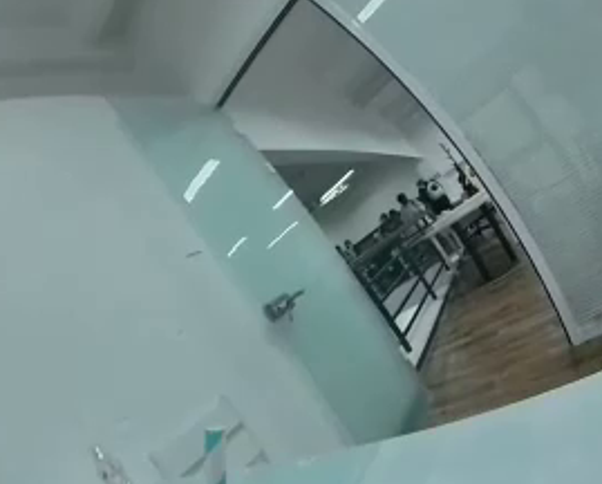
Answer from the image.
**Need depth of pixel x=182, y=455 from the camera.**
3 ft.

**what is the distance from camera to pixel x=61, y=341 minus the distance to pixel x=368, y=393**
-2 ft.

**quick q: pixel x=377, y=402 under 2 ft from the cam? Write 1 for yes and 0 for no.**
0

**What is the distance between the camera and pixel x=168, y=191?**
5 ft.

